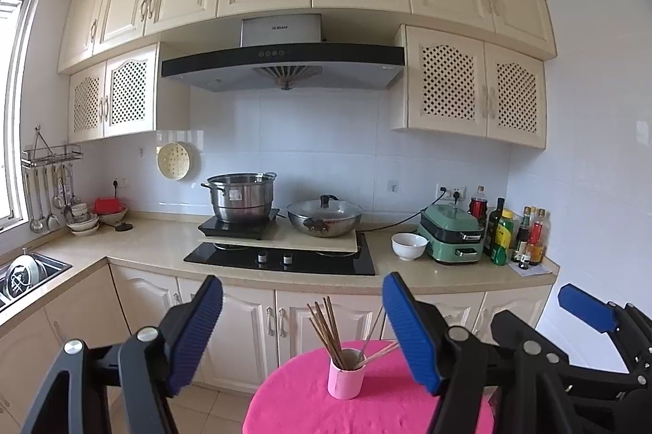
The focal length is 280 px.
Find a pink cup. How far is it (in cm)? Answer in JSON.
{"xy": [344, 384], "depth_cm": 51.9}
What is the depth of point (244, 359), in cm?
108.4
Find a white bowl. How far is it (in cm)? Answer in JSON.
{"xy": [407, 246], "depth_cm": 103.0}
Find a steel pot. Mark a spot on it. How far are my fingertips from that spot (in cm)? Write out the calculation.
Where the fingertips would meet: at (300, 279), depth ≈ 13.1 cm
Steel pot: at (242, 197), depth ≈ 109.8 cm
Forward = object depth - fingertip depth = 109.8 - 13.1 = 96.7 cm
Right of the fingertips ≈ -23.5 cm
Down from the fingertips ≈ -7.5 cm
Straight-line distance = √(forward² + right² + down²) = √(96.7² + (-23.5)² + (-7.5)²) = 99.8 cm
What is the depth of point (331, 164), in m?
1.40
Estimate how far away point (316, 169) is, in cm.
141.6
